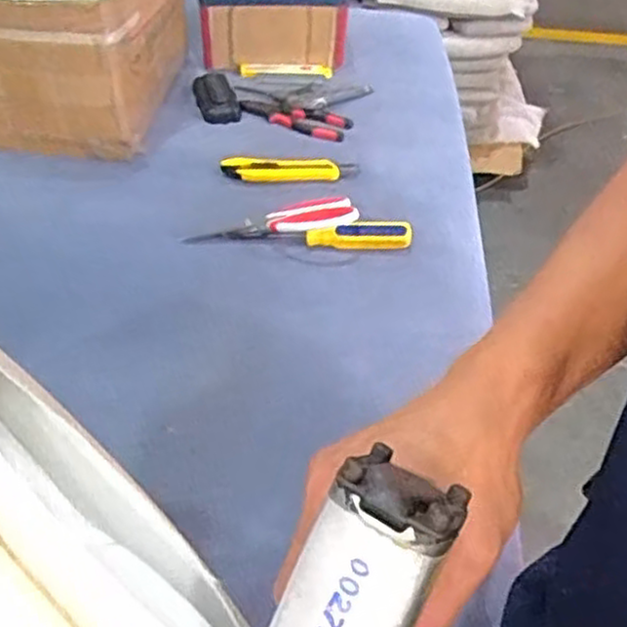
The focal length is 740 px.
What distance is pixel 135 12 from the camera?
32.69 inches

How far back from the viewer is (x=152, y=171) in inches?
35.39

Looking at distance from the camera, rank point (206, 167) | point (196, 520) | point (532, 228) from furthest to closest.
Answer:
point (532, 228) > point (206, 167) > point (196, 520)

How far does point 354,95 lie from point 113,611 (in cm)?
86.6

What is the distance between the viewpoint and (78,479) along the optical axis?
0.37 metres

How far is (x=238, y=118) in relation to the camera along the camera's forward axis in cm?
98.0

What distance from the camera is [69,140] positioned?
897 mm

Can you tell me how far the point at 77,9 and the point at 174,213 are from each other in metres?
0.24

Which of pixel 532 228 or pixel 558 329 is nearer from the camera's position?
pixel 558 329

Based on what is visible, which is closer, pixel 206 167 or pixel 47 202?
pixel 47 202

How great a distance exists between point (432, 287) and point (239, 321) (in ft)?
0.68

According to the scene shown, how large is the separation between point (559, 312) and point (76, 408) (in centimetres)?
42.6

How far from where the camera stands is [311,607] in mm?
242

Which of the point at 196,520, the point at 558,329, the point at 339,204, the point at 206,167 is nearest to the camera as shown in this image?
the point at 558,329

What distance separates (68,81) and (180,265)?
10.47 inches

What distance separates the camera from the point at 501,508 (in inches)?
11.40

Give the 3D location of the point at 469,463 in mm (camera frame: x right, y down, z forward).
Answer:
(61, 59, 292)

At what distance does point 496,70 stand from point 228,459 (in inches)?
69.49

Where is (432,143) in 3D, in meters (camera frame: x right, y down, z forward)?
(0.159, -0.227, 0.986)

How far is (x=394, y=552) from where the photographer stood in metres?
0.23

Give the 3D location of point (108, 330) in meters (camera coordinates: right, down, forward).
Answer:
(-0.192, 0.015, 0.692)

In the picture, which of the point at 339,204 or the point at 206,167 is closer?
the point at 339,204

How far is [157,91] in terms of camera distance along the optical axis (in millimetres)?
965
